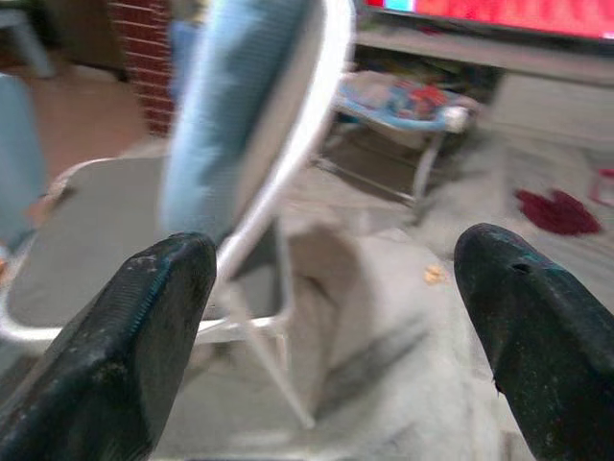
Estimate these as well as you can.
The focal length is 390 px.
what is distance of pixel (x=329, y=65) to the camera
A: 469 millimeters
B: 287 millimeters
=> B
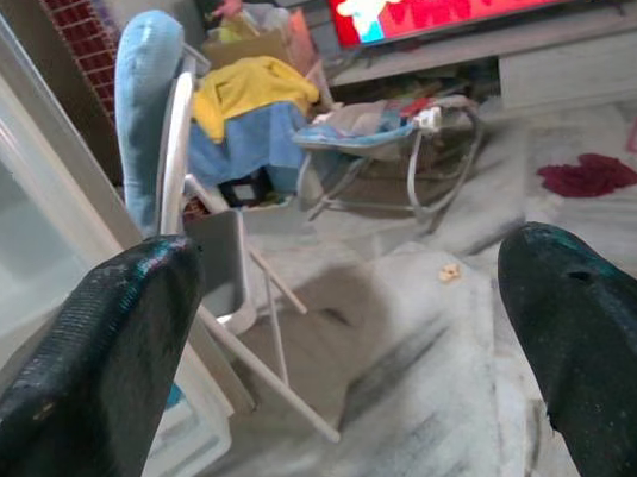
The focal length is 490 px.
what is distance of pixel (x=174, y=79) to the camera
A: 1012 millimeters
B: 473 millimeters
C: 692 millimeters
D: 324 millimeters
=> C
